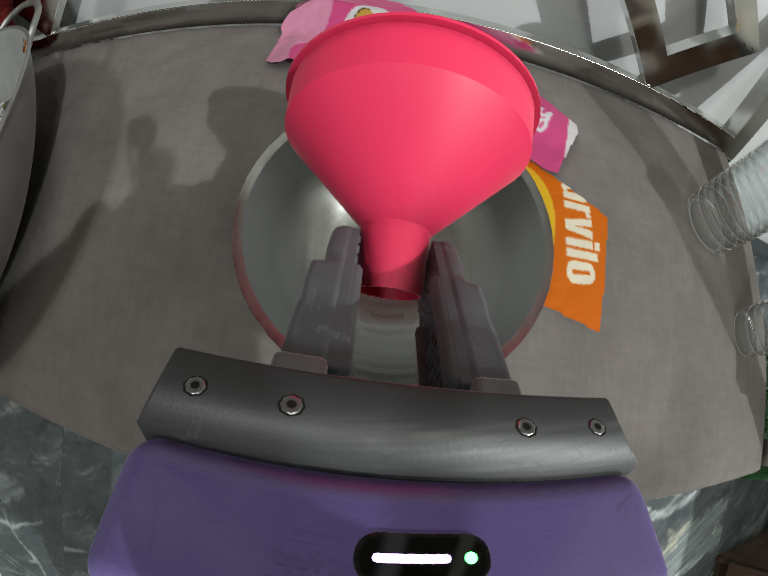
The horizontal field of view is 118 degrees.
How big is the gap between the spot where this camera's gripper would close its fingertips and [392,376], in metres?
0.09

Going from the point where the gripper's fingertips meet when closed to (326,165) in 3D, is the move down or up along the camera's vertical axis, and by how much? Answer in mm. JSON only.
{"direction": "up", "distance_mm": 38}

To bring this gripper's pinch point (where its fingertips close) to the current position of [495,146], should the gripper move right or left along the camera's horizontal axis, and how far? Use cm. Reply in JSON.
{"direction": "right", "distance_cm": 3.9}

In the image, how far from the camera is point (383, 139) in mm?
121

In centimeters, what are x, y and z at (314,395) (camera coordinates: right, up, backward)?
(-1.2, -1.9, -6.2)

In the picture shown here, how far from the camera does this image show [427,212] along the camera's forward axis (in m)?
0.14

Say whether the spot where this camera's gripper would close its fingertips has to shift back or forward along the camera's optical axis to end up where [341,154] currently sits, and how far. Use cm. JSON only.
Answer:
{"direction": "back", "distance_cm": 2.2}

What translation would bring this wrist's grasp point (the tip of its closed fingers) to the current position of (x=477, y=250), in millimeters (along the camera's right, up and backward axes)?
(72, 20, -135)

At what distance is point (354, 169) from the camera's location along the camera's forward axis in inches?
5.20

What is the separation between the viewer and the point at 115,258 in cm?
28.0

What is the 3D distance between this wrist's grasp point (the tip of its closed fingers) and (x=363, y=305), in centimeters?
13.6

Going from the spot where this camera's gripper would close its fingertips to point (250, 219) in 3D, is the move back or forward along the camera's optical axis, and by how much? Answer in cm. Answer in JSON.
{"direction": "forward", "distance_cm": 7.4}

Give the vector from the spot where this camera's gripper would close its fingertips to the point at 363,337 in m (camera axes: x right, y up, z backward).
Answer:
(-0.017, -0.046, -0.111)

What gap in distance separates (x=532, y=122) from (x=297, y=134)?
98 mm

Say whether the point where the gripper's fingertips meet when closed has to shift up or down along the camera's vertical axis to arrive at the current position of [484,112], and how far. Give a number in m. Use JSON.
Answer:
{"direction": "up", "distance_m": 0.051}

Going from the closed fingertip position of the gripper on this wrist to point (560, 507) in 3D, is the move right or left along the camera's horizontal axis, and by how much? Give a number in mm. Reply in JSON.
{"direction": "right", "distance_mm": 26}

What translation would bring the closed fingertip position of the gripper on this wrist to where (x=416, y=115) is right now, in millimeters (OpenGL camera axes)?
(8, 47, 38)

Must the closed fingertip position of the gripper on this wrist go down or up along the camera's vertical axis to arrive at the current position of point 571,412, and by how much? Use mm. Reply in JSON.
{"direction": "down", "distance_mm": 36}

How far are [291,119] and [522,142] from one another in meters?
0.09

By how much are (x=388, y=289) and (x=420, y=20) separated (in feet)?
0.36
